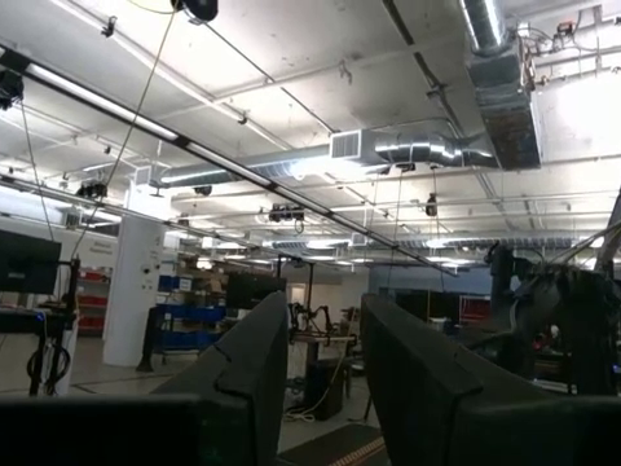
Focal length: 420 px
I'd like the distance from the camera to point (170, 254). Tell me briefly.

Maybe 17.1 ft.

distance from camera to point (441, 246)? Tell me briefly.

Its depth is about 17.5 ft.

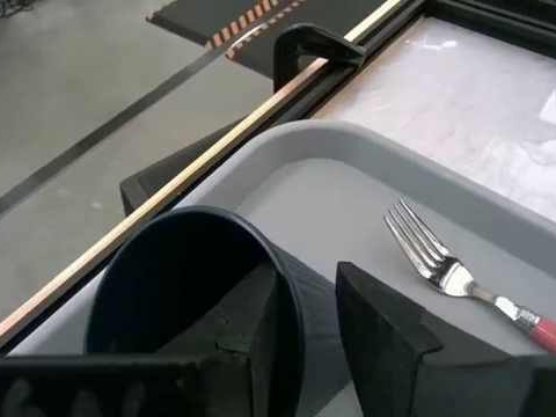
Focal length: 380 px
I'd like the distance from the camera to the red-handled fork at pixel (478, 287). Tell me briefly.

Maybe 0.7 ft.

distance from camera to the light-grey tray at pixel (328, 174)? Tell me briefly.

Its depth is about 0.9 ft.

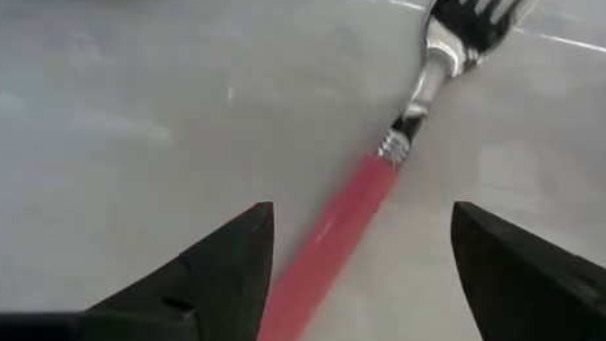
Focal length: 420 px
I'd like the distance from the camera to point (82, 277). Tell me briefly.

Maybe 0.5 ft.

distance from camera to the red-handled silver-tined fork at pixel (367, 187)? Tell me briefly.

Its depth is about 0.5 ft.

